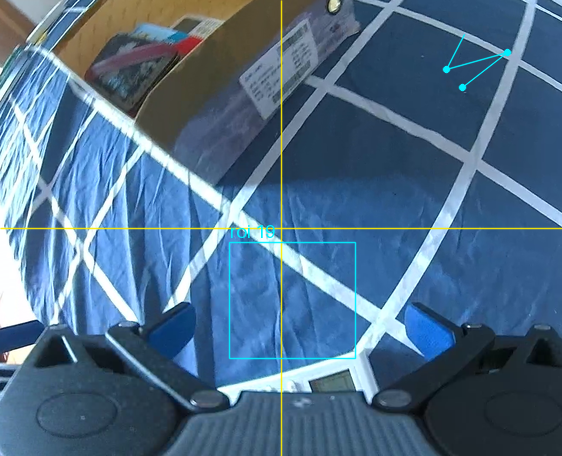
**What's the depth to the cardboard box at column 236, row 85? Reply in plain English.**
Somewhere near 233 mm.

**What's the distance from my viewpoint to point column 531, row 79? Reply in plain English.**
Roughly 221 mm.

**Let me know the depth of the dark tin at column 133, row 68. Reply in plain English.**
264 mm.

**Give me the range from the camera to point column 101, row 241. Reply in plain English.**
That's 321 mm.

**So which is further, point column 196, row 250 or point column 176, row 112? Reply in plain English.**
Point column 196, row 250, by depth.

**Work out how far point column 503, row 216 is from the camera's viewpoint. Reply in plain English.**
Its depth is about 207 mm.

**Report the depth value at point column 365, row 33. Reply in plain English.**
The depth is 289 mm.

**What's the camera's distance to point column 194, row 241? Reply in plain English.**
It's about 281 mm away.

